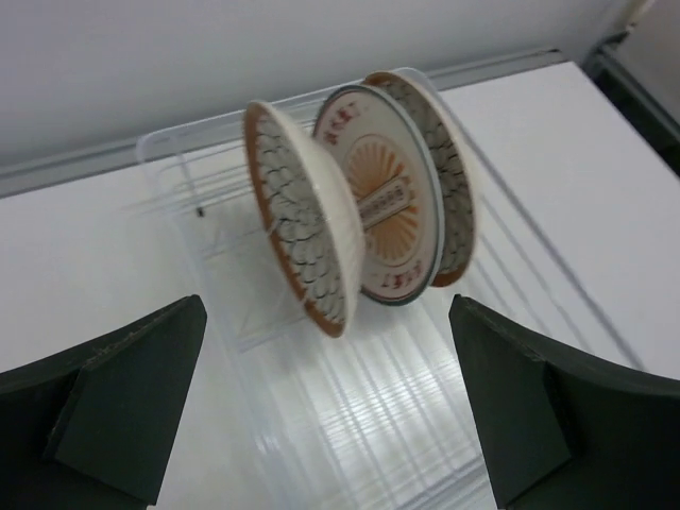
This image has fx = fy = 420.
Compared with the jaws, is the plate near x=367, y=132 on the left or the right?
right
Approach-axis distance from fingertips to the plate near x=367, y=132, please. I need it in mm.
231mm
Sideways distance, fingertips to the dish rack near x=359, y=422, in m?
right: 0.022m
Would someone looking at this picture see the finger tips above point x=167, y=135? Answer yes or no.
no
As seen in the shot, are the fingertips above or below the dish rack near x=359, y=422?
above
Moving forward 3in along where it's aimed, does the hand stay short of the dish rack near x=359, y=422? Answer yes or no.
no
